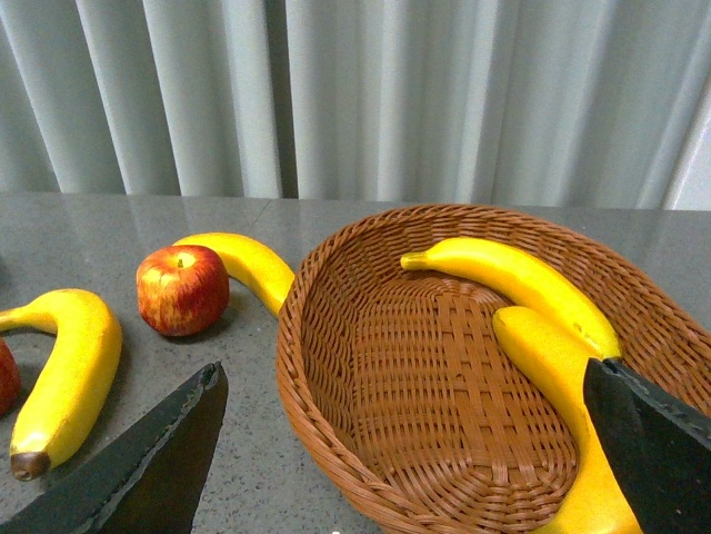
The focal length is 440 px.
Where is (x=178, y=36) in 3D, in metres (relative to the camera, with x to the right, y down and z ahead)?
(-0.225, -0.298, 0.554)

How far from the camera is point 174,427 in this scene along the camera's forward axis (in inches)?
3.01

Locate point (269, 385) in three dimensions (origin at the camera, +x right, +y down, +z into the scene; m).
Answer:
(-0.062, 0.080, 0.314)

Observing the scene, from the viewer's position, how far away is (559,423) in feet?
0.883

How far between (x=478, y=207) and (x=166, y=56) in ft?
1.437

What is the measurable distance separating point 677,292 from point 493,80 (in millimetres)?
323

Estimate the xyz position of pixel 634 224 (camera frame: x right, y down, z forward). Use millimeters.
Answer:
(362, -63, 570)

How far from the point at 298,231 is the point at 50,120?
391 mm

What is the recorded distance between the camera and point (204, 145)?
0.631 m

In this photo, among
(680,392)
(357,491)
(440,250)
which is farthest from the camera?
(440,250)

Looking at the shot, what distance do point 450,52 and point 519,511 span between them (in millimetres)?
535

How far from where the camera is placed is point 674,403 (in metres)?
0.078

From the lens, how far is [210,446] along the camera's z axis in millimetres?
90

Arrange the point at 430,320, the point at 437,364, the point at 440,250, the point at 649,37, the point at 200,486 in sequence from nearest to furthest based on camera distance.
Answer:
1. the point at 200,486
2. the point at 437,364
3. the point at 430,320
4. the point at 440,250
5. the point at 649,37

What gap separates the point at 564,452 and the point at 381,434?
0.105m

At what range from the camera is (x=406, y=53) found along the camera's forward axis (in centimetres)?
54.9

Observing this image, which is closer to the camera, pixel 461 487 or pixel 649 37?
pixel 461 487

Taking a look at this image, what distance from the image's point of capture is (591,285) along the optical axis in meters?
0.356

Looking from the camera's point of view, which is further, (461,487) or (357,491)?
(461,487)

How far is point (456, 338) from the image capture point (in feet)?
1.126

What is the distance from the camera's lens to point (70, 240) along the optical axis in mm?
514

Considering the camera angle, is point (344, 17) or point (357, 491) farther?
point (344, 17)

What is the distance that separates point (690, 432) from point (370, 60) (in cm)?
58.4
